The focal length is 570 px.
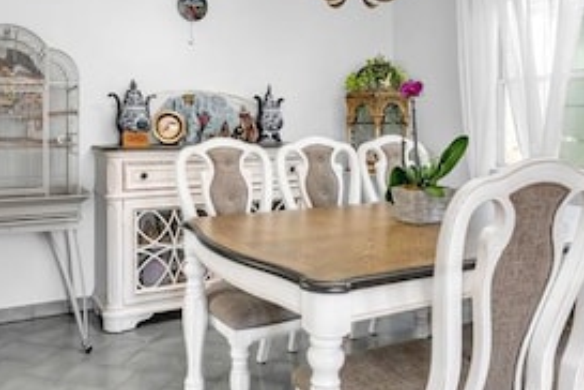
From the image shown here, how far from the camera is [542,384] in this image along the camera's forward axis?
1.58m

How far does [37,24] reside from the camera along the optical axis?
11.0 feet

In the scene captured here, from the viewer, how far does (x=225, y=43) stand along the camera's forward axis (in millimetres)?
4025

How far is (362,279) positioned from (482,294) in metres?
0.31

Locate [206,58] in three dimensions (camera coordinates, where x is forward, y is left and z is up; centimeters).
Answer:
(396, 62, 99)

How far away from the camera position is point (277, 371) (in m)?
2.87

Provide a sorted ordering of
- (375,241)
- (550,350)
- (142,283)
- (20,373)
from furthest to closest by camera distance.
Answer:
1. (142,283)
2. (20,373)
3. (375,241)
4. (550,350)

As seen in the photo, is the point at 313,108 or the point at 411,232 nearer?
the point at 411,232

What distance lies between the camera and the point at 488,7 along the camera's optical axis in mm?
3795

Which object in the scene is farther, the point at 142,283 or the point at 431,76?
the point at 431,76

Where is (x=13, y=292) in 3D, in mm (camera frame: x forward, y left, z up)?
(3460, 1684, -566)

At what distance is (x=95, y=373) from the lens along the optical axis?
2801 millimetres

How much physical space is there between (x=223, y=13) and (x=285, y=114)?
0.90 meters

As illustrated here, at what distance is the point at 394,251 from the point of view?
5.94 ft

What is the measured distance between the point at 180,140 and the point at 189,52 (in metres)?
0.65

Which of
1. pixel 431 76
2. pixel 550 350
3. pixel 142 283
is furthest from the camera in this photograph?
pixel 431 76

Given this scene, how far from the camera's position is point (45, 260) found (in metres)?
3.52

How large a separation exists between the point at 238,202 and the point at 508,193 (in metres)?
1.57

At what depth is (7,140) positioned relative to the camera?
3195mm

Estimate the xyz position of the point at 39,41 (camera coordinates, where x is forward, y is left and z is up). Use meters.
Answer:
(3.15, 1.47, 0.90)

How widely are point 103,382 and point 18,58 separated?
6.03 ft

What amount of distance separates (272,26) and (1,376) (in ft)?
9.39

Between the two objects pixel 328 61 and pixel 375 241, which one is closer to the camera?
pixel 375 241
